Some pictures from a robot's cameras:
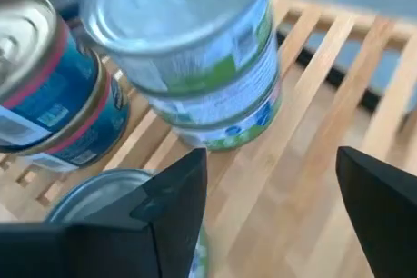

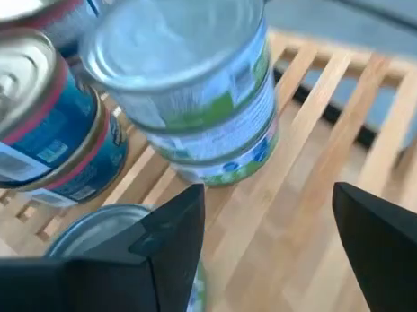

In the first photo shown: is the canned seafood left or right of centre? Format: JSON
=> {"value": "left"}
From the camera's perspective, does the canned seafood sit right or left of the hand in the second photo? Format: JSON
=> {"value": "left"}
